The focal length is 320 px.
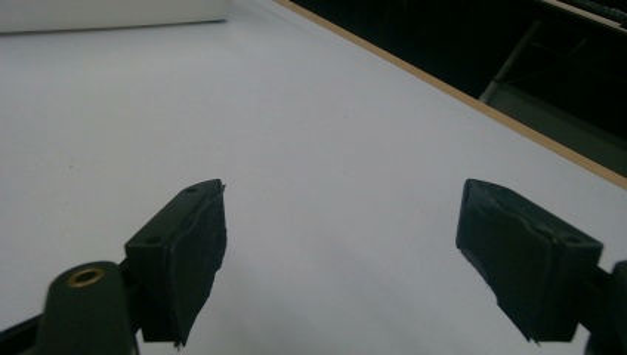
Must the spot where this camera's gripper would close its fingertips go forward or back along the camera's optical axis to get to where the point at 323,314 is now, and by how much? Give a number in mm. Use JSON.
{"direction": "forward", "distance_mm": 45}

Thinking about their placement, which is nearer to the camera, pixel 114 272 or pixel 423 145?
pixel 114 272

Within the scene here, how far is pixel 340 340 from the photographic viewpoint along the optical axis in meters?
0.150

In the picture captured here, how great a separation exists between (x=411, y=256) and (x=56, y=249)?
7.37 inches

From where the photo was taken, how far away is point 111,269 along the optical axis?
0.201ft

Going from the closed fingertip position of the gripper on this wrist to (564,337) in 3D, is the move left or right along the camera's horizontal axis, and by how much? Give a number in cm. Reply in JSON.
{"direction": "right", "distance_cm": 4.5}

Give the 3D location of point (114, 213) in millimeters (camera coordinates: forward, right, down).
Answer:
(167, -104, 19)

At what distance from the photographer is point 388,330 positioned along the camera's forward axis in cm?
16.0

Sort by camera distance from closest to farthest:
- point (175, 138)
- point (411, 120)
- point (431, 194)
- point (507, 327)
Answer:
point (507, 327)
point (175, 138)
point (431, 194)
point (411, 120)

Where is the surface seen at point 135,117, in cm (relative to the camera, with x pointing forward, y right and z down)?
(22.6, -12.6, -4.2)

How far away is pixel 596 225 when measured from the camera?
0.911ft

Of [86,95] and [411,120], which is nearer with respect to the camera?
[86,95]

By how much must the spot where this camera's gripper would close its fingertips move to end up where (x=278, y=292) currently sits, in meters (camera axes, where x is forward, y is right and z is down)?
(0.047, -0.026, 0.050)

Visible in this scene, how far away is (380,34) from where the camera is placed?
4.857 ft

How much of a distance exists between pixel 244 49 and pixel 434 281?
300mm

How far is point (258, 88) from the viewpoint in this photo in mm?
301

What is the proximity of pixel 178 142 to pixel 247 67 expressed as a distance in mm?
141

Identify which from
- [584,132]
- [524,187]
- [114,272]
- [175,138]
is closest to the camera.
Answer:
[114,272]

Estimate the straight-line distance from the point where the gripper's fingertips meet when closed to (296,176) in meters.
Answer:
0.114

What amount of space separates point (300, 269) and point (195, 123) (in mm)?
138

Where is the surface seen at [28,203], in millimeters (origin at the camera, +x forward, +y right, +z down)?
(159, -142, 13)

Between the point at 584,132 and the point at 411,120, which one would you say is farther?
the point at 584,132

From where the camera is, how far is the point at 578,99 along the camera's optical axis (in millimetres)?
1464

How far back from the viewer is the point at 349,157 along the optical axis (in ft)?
0.844

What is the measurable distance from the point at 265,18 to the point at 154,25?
0.521ft

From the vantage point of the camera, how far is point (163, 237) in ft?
0.210

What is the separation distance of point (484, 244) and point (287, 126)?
20.4cm
